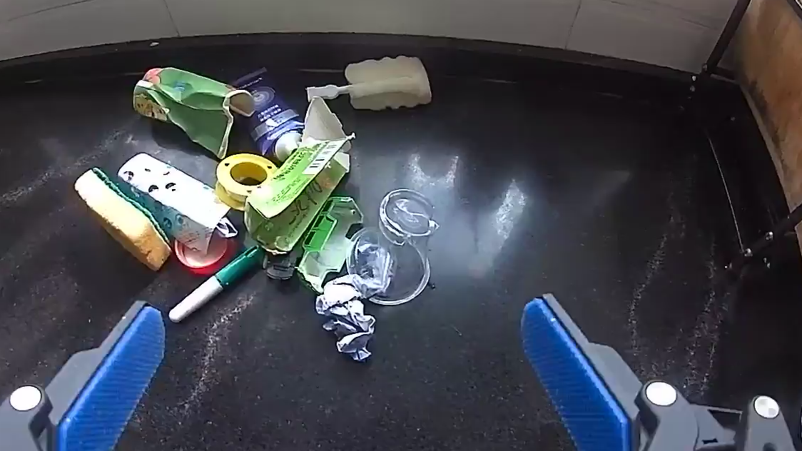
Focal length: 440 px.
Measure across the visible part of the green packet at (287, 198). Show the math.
True span ≈ 10.3 cm
Opposite edges: (257, 242), (328, 140)
Apparent span = √((328 - 257)² + (242 - 140)²) = 124 px
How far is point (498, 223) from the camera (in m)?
0.365
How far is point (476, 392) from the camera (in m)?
0.290
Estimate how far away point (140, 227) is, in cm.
31.9
